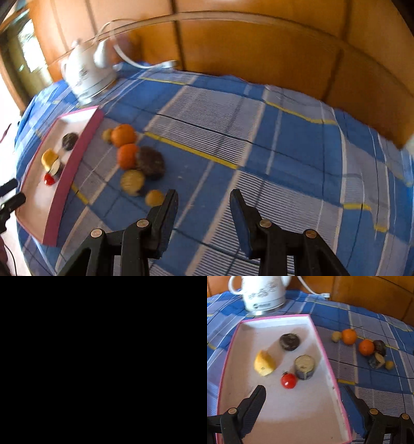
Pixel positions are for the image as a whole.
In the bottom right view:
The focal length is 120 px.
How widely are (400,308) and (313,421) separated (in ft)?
2.00

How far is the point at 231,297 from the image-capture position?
44.9cm

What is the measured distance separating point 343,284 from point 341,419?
0.49 meters

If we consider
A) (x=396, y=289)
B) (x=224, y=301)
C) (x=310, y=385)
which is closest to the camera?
(x=310, y=385)

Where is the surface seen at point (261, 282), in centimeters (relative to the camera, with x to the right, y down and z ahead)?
(-13.8, -22.3, 27.1)

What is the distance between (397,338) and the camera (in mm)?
353

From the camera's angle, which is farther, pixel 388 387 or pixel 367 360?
pixel 367 360

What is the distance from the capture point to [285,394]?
192 mm

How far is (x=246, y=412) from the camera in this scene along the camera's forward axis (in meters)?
0.07

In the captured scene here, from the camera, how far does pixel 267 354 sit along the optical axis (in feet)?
0.69

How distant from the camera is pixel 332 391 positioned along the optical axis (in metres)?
0.19

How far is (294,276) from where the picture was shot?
41.6 centimetres

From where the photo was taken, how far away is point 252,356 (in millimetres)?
233

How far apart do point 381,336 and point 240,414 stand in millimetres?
413

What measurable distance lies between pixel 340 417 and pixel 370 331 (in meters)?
0.29

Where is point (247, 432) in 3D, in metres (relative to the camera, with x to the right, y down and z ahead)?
(-0.041, 0.050, 0.062)

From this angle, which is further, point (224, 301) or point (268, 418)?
point (224, 301)
